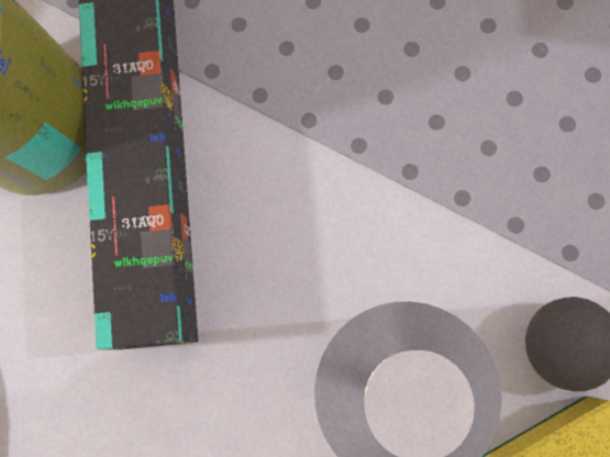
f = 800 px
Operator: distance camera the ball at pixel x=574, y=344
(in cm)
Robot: 34.9cm.
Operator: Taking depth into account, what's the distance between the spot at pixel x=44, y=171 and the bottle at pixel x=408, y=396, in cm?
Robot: 23.1cm.
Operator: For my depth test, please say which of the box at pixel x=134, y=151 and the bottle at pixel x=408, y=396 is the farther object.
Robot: The box.
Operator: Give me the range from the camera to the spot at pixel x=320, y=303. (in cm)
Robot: 40.0cm.
